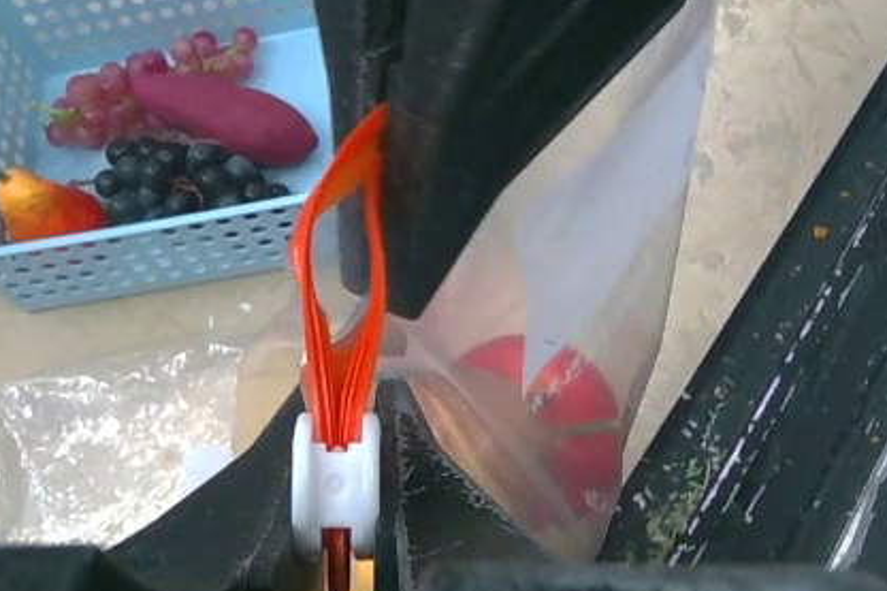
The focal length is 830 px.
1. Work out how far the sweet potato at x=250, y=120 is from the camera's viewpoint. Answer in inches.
approx. 19.6in
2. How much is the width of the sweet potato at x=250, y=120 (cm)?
approx. 3.5cm
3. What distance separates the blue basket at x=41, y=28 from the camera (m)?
approx. 0.560m
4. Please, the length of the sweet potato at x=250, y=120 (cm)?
approx. 11.4cm
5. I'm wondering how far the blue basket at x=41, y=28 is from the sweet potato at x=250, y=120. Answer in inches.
approx. 7.1in
